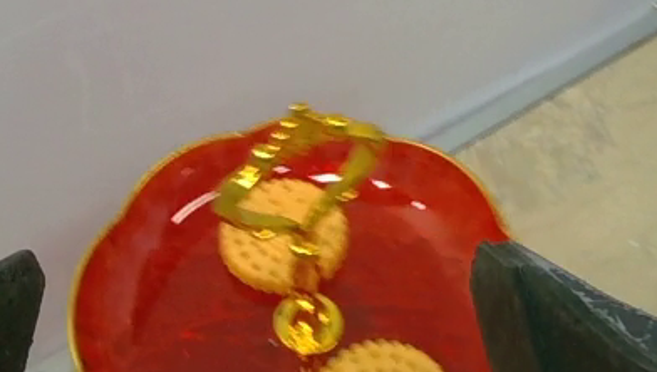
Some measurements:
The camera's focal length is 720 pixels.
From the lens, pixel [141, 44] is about 0.382m away.
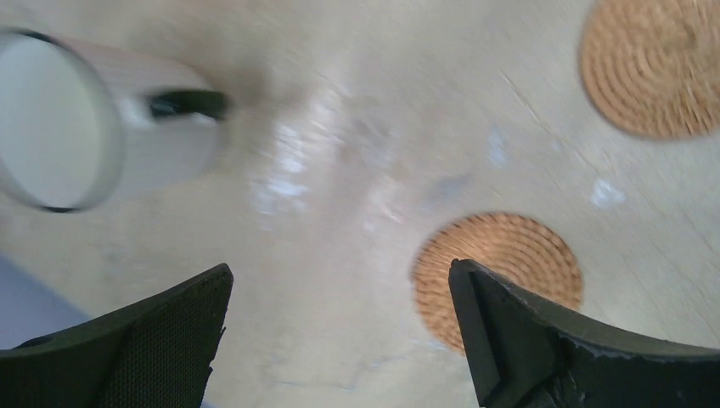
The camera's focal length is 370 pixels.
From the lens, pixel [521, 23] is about 0.203m away.
